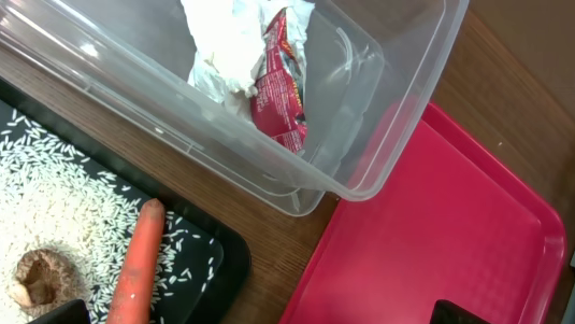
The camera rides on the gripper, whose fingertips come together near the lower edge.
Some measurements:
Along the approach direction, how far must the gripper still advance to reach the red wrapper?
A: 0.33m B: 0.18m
B
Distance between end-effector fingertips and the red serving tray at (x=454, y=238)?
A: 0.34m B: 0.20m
A
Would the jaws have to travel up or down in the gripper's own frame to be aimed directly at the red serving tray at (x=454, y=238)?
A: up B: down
B
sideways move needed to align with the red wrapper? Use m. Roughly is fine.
Right 0.01m.
